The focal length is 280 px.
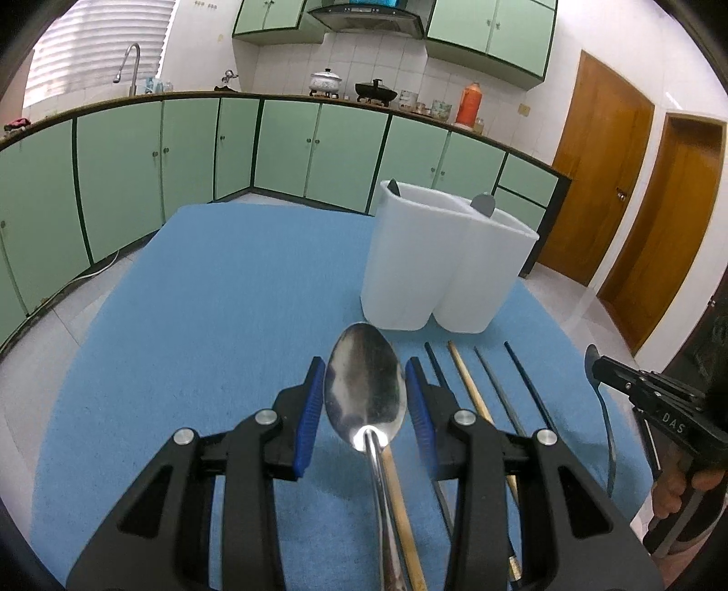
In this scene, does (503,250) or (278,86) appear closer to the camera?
(503,250)

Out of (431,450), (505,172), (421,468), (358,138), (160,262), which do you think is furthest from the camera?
(358,138)

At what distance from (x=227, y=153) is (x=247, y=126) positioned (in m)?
0.264

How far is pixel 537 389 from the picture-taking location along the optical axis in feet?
0.757

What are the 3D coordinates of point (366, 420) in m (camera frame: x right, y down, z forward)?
(0.000, 0.048, 0.103)

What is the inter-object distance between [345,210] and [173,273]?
170.9cm

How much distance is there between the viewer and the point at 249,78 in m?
1.805

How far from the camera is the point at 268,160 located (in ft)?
5.841

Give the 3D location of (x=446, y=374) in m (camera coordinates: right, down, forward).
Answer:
(0.069, 0.066, 0.227)

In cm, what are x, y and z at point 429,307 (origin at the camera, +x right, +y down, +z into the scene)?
(5.9, 0.8, 25.3)

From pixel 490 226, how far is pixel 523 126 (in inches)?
86.30

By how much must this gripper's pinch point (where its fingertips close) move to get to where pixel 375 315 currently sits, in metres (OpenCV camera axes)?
(0.009, -0.019, 0.125)

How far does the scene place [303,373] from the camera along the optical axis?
19.9cm

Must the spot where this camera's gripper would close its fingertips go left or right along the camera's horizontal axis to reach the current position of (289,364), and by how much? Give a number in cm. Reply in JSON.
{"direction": "left", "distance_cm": 5.7}

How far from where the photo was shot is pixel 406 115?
1.396 metres

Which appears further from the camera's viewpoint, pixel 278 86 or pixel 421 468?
pixel 278 86

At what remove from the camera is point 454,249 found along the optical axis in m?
0.215

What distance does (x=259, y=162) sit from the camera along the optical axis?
180.1 centimetres

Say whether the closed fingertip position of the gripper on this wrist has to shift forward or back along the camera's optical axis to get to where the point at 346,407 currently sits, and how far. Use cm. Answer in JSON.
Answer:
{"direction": "back", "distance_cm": 2.5}

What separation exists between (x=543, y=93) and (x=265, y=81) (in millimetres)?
2373

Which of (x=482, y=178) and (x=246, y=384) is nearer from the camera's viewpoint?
(x=246, y=384)

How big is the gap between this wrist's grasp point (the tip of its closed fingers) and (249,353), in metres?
0.113

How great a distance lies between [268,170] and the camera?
1.825m

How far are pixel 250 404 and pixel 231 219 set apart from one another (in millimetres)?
307

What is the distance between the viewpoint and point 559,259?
209.5 cm

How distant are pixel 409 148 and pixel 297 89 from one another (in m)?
1.299

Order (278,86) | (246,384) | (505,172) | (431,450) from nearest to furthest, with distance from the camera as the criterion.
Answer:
(431,450), (246,384), (505,172), (278,86)
